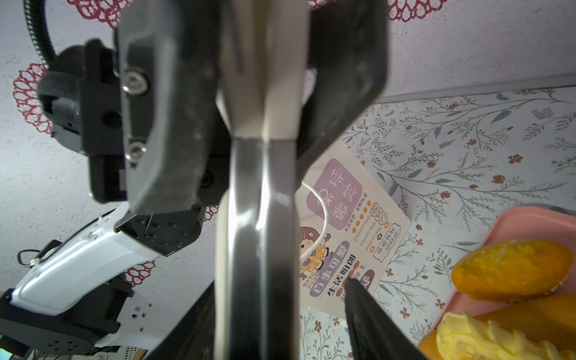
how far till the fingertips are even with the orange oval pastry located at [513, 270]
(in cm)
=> 9.8
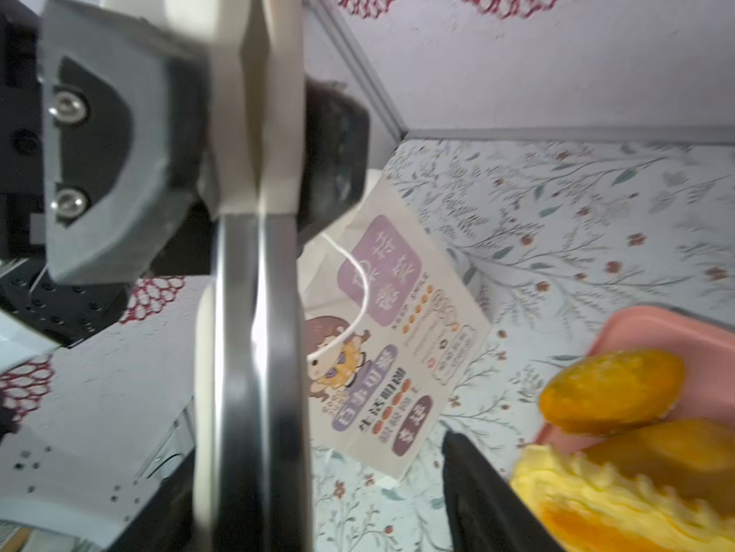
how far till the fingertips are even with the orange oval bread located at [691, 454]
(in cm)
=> 10.3
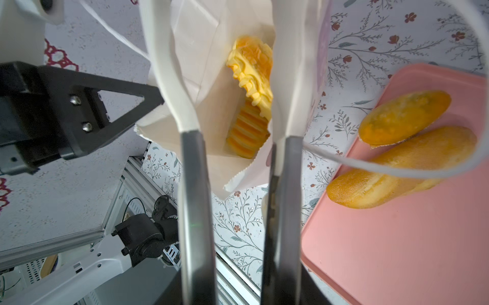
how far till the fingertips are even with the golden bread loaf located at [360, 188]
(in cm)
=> 14.6
